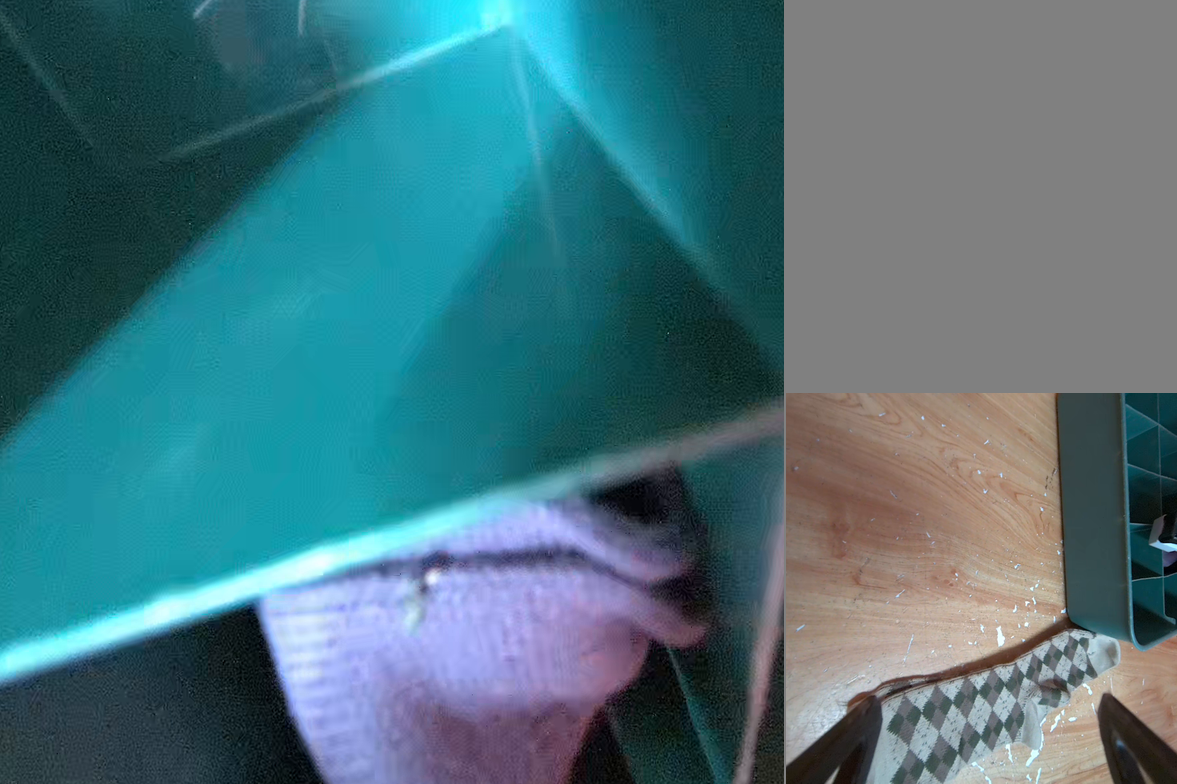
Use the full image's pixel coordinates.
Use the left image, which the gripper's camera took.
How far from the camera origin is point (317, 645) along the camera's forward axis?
0.189 ft

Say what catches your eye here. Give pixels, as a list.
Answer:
- purple sock (465,657)

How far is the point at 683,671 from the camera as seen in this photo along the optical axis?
71 millimetres

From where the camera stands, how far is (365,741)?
0.063 meters

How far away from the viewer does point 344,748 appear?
63mm

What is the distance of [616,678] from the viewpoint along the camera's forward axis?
6.0 centimetres

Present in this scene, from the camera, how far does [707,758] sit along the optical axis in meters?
0.063
